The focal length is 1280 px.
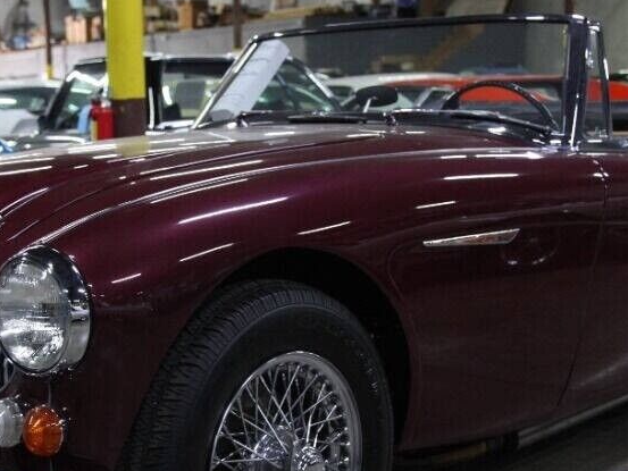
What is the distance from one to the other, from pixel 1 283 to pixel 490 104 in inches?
74.1

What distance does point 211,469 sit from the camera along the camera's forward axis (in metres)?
2.40

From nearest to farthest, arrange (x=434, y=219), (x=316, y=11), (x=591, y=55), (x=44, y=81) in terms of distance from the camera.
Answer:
(x=434, y=219) < (x=591, y=55) < (x=44, y=81) < (x=316, y=11)

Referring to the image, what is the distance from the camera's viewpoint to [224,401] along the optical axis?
2383 millimetres

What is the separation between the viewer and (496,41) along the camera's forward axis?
13.3 feet

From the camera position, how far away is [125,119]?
315 inches

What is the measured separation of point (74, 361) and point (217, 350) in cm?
28

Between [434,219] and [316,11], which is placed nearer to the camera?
[434,219]

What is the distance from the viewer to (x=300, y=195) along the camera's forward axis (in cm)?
260

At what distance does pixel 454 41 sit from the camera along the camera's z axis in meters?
4.05

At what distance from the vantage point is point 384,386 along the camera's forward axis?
2712mm

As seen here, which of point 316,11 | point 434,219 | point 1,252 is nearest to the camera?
point 1,252

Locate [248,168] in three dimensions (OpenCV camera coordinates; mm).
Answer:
(-138, -139, 2680)

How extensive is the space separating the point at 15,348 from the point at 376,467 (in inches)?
34.4

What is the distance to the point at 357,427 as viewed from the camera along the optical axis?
267 centimetres

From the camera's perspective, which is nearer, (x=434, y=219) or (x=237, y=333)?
(x=237, y=333)

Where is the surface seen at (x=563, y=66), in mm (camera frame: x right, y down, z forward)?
(708, -478, 3686)

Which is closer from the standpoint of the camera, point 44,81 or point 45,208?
point 45,208

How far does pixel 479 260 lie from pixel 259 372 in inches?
27.6

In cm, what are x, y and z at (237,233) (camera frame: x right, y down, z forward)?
(-15, 0, 244)

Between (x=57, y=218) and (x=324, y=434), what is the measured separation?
723mm

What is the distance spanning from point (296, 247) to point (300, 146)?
45 centimetres

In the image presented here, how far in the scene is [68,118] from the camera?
9642mm
